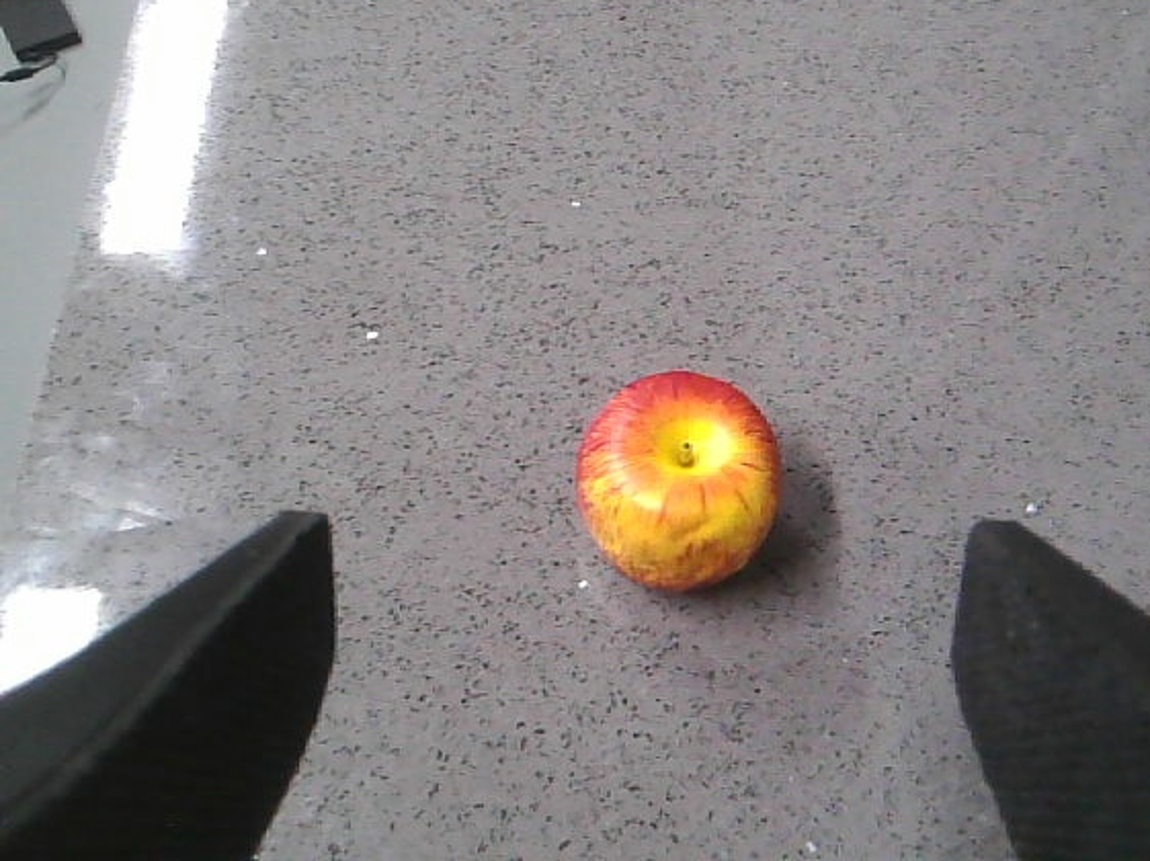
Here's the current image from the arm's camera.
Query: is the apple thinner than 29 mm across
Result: nope
